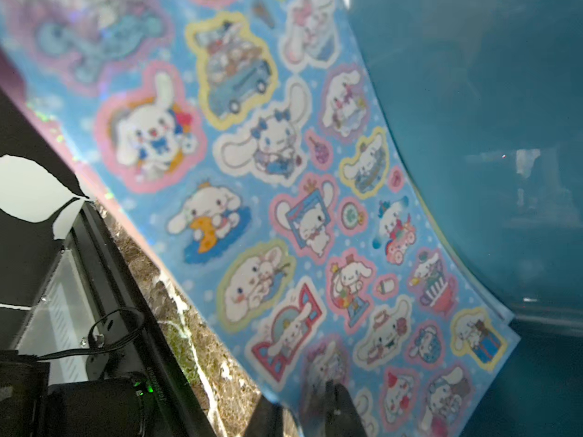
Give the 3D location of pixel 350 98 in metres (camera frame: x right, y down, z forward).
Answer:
(0.020, -0.038, 0.104)

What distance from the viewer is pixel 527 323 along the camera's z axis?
0.127 meters

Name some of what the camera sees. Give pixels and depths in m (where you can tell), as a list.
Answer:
- pink sheet [4,63]
- light-blue sticker sheet [293,174]: 0.095 m

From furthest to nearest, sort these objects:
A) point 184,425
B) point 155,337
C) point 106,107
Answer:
point 155,337
point 184,425
point 106,107

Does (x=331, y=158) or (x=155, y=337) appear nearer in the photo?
(x=331, y=158)

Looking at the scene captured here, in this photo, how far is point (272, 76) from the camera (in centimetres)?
8.5

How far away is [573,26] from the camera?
7.4 cm

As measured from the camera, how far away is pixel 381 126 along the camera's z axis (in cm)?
11.6

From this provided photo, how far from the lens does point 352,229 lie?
0.109 metres

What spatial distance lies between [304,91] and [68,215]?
1.561ft

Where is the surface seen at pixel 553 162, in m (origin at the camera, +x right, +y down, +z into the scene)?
(0.081, -0.016, 0.094)

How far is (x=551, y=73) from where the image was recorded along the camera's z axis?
0.268 ft

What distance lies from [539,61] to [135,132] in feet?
0.339

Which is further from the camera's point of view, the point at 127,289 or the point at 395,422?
the point at 127,289

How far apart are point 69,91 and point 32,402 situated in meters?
0.206

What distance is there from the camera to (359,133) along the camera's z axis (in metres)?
0.110

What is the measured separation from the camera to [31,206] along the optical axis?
0.416 m

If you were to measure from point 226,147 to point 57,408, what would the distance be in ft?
0.722
